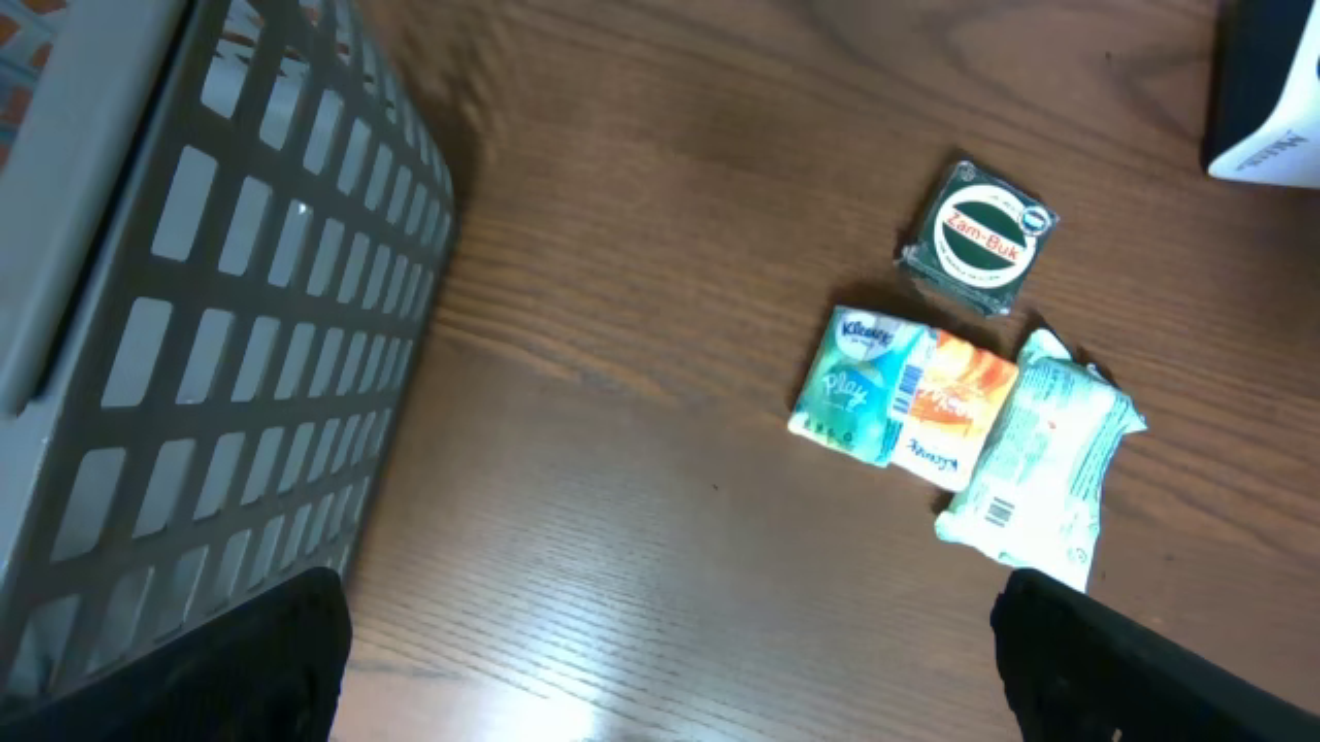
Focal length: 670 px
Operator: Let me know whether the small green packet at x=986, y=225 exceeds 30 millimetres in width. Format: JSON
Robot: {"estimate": true}
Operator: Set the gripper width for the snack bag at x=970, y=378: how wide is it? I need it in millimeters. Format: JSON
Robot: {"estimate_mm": 43}
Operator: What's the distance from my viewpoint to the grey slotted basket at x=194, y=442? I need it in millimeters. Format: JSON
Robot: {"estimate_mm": 188}
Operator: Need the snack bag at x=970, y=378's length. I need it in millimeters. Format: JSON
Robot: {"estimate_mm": 73}
